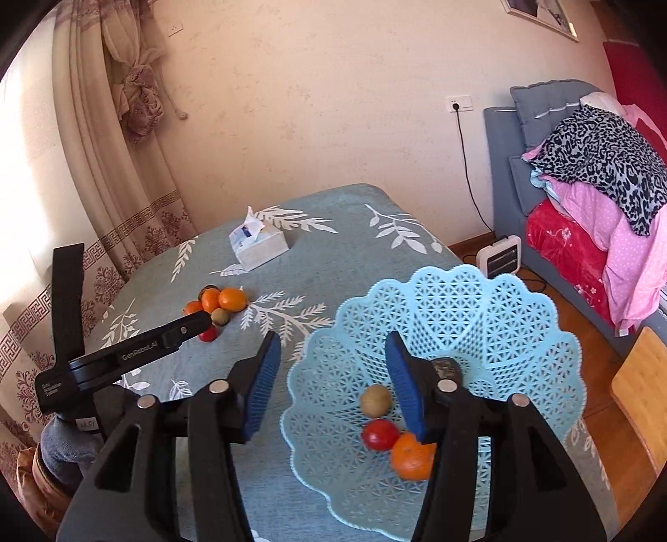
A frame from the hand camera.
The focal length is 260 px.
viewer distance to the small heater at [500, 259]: 1118 mm
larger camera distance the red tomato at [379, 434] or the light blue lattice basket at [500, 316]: The light blue lattice basket
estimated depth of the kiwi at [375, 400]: 181 mm
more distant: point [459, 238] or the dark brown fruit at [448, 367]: Point [459, 238]
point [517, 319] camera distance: 168 mm
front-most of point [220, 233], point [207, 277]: Point [207, 277]
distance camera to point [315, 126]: 1067 mm
